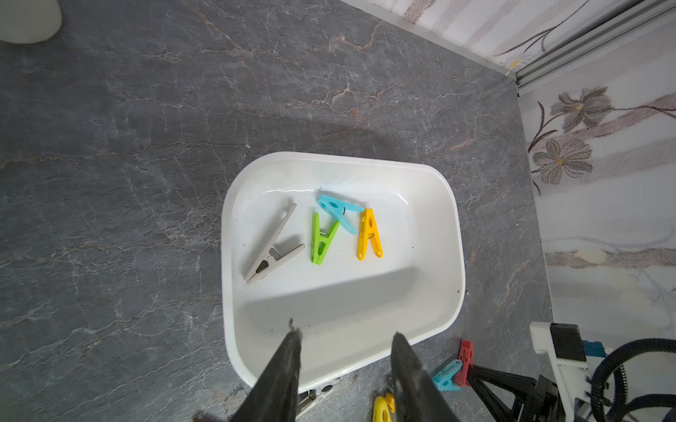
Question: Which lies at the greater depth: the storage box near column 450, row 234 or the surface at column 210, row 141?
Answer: The storage box near column 450, row 234

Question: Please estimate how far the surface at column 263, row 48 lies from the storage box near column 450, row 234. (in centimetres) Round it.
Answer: 28 centimetres

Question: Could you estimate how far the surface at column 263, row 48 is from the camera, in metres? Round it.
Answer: 0.25 metres

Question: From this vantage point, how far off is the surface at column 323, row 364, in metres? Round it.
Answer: 0.19 metres

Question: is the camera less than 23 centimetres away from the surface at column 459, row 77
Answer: No

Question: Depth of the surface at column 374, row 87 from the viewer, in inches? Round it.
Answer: 13 inches

